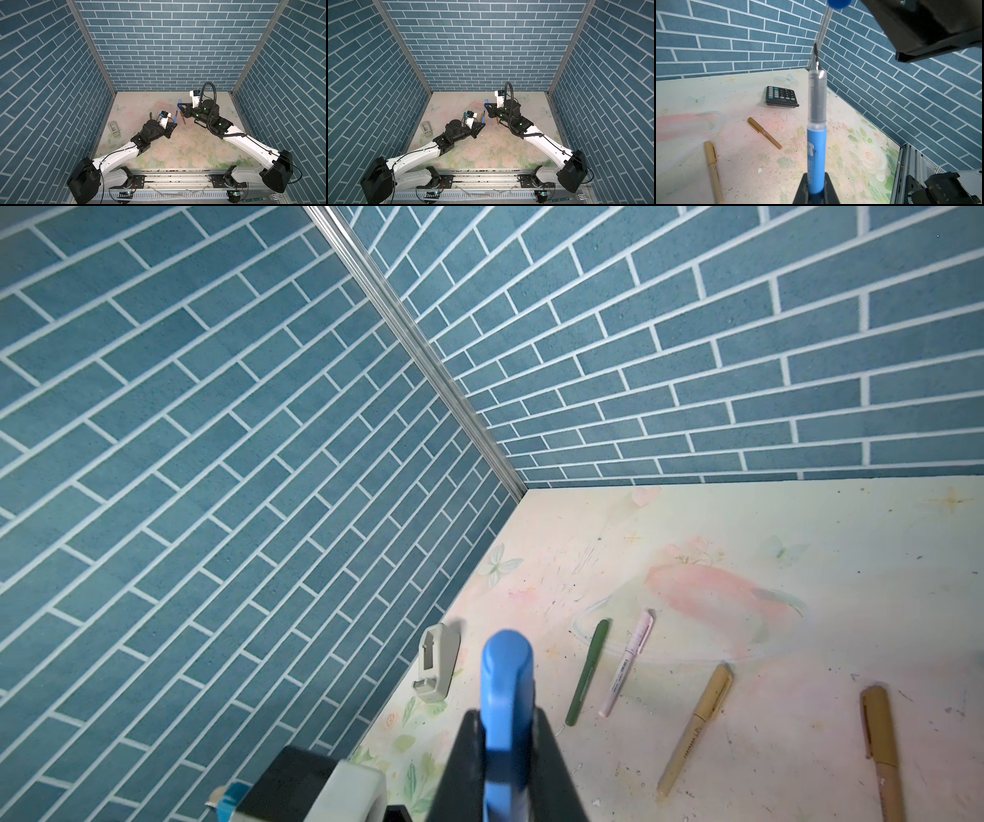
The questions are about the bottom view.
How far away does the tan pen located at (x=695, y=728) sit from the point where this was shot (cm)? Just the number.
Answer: 35.8
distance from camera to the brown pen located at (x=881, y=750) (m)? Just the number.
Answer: 0.274
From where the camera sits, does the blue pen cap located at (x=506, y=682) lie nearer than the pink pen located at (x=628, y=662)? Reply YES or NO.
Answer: YES.
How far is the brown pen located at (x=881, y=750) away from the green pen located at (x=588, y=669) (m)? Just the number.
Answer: 0.266
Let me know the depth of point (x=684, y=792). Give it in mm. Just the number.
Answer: 334
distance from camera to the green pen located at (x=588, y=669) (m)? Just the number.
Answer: 0.462
